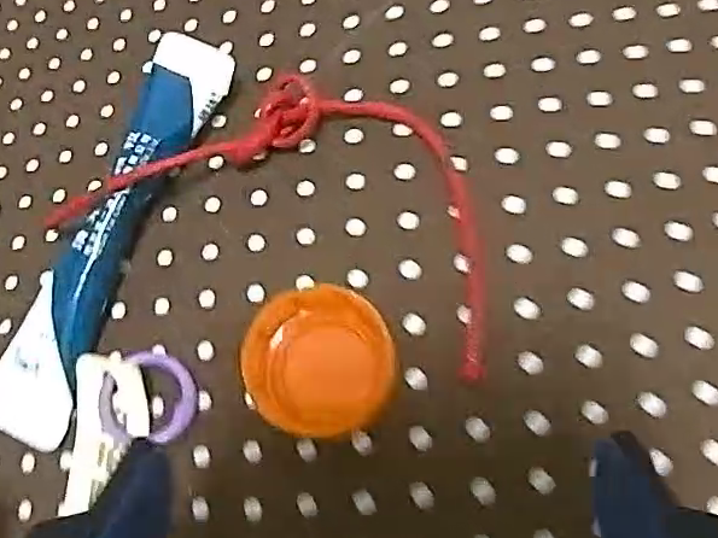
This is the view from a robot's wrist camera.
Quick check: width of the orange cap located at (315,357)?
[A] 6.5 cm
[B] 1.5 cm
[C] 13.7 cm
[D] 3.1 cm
D
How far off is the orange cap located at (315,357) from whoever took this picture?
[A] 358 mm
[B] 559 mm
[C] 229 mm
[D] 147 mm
D
